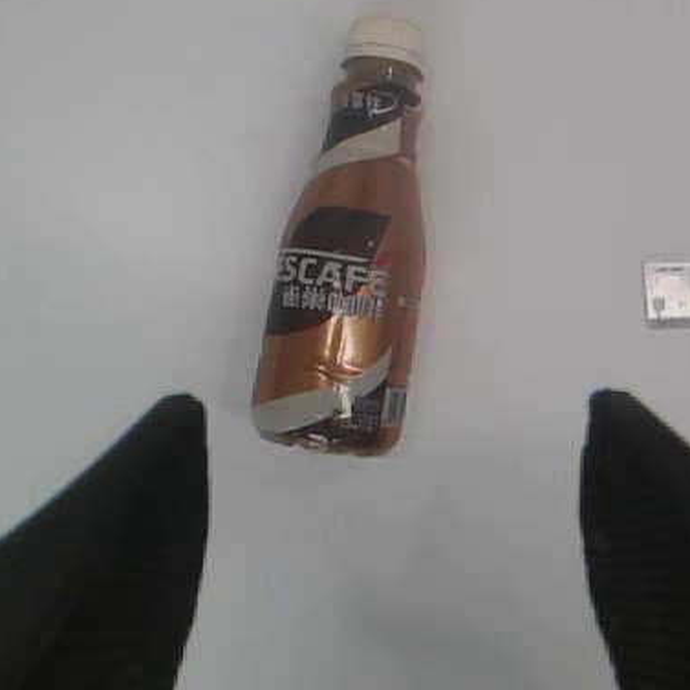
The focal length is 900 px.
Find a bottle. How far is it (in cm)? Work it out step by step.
Pixel: (350, 268)
Endpoints: (321, 451), (393, 19)
Size in the image = √((393 - 321)² + (451 - 19)²) = 438 px
Actual size ≈ 16.2 cm
Distance from the camera = focal length × actual size / size in the image = 900 × 16.2 / 438 = 33.3 cm
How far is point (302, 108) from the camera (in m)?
0.38
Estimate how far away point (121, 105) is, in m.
0.37
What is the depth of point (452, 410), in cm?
37.3
